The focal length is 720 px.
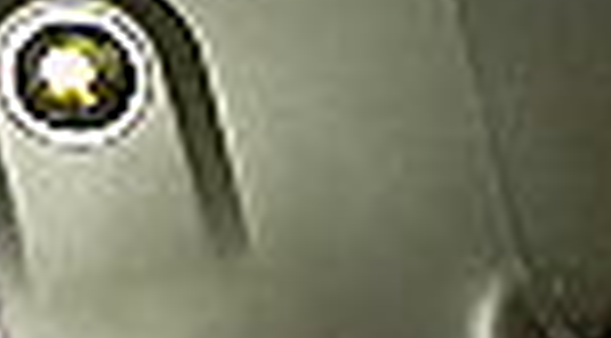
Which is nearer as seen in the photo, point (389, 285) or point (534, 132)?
point (389, 285)

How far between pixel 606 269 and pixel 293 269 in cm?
17.4

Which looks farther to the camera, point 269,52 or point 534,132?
point 534,132

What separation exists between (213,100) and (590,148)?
0.674 feet

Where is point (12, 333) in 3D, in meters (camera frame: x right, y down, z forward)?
(-0.109, 0.063, 0.290)

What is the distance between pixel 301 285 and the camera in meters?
0.312

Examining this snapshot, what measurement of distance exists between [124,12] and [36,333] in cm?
12.9

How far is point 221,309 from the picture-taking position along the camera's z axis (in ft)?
0.999

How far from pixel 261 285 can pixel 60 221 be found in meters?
0.081

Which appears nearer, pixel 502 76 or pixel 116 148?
pixel 116 148

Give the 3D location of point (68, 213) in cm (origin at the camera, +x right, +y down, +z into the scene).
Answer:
(-9.0, 1.8, 29.6)

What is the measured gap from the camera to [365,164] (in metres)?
0.323

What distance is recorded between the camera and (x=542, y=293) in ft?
1.054

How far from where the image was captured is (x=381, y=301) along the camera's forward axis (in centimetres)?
31.6

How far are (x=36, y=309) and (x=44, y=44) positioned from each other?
0.100 m

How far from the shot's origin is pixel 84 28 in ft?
0.965

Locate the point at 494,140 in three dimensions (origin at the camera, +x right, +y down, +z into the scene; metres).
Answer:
(0.099, -0.015, 0.371)

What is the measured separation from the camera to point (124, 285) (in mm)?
299

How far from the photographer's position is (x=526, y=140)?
0.374 metres

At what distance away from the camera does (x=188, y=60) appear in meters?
0.311

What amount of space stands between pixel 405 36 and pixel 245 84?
3.06 inches
